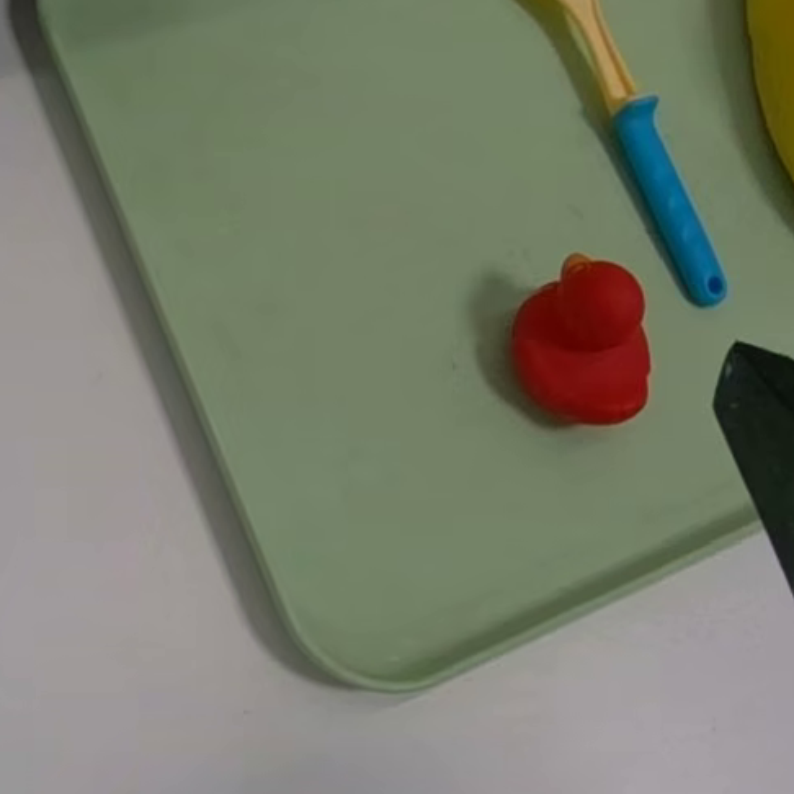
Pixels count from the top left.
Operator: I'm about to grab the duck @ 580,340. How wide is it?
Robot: 4.3 centimetres
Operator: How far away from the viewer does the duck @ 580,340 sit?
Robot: 32.4 centimetres
